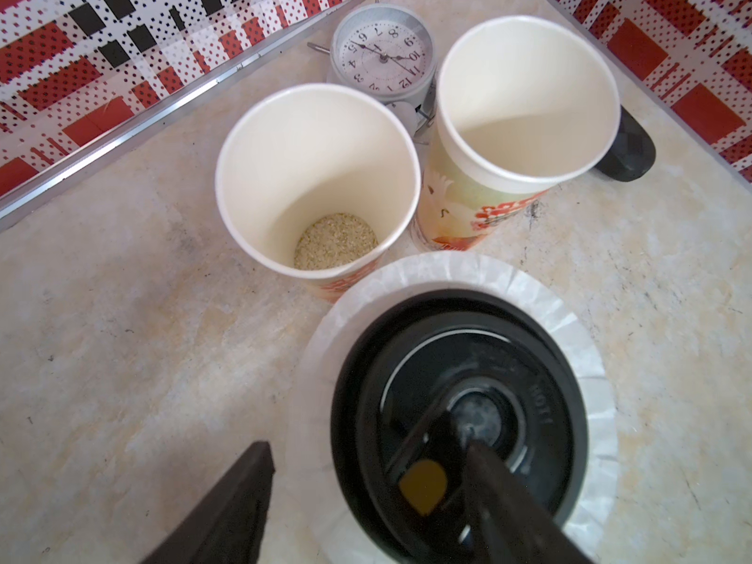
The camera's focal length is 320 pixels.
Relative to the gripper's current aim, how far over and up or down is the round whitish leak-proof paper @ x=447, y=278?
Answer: right: 0.031 m / up: 0.032 m
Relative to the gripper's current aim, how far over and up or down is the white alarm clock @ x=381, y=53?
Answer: right: 0.015 m / up: 0.132 m
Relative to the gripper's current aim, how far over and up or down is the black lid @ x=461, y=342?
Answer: right: 0.031 m / up: 0.023 m
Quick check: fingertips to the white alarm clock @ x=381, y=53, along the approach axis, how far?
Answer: 0.309 m
